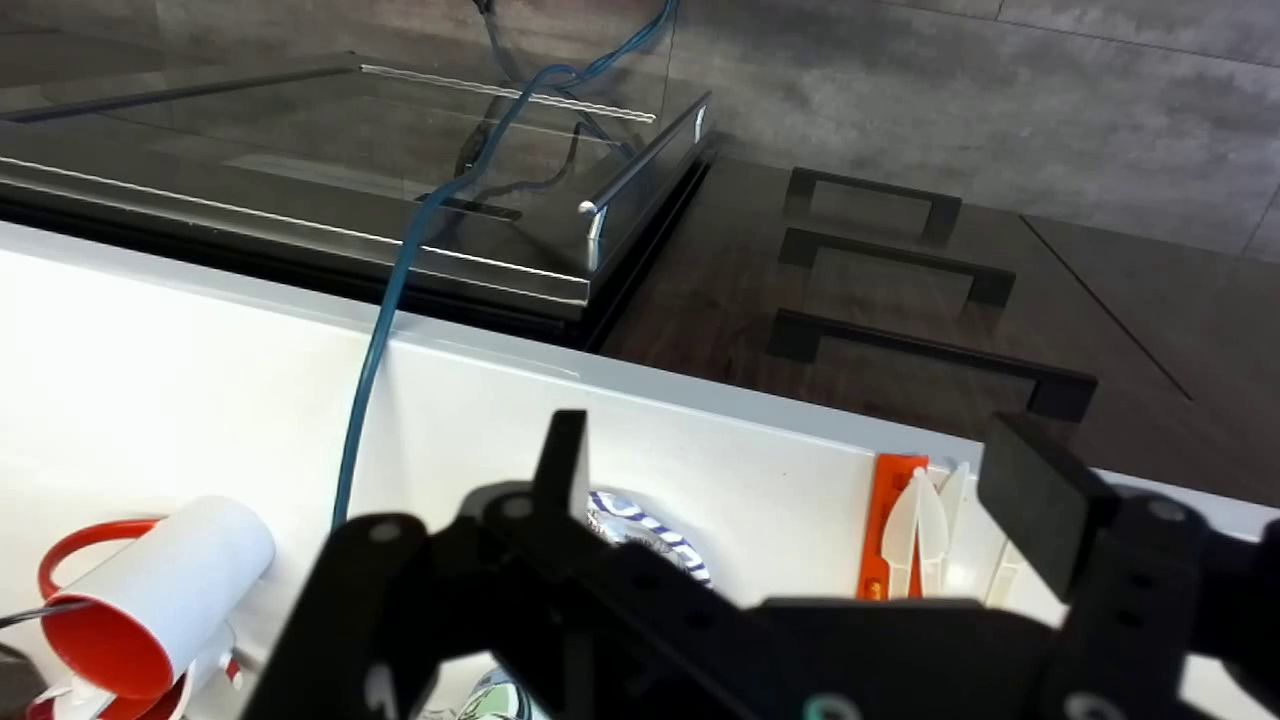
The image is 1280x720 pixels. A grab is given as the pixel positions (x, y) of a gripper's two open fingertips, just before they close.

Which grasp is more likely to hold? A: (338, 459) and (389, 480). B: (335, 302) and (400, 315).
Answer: A

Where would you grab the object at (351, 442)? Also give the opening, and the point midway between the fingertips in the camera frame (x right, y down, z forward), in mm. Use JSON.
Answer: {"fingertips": [[339, 416], [400, 430]], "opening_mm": 42, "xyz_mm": [-175, 39, 469]}

